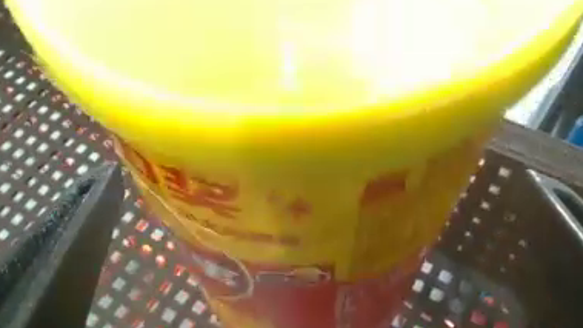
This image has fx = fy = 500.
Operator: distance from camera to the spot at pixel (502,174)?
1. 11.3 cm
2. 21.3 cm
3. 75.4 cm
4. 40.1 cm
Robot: 2
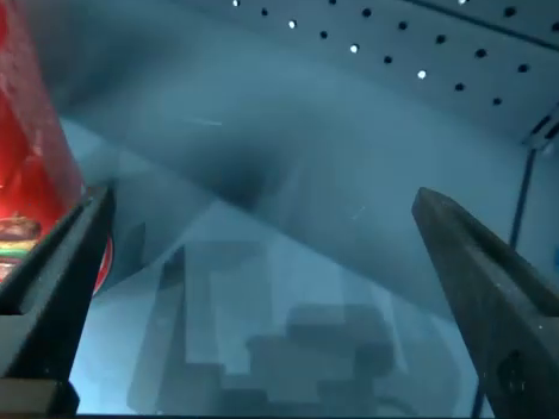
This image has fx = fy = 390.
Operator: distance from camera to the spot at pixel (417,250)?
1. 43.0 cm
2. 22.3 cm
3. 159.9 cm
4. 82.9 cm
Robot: 2
